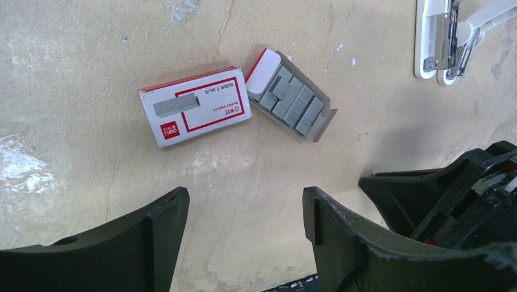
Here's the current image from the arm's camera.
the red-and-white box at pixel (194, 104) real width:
38 mm.
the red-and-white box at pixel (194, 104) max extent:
68 mm.
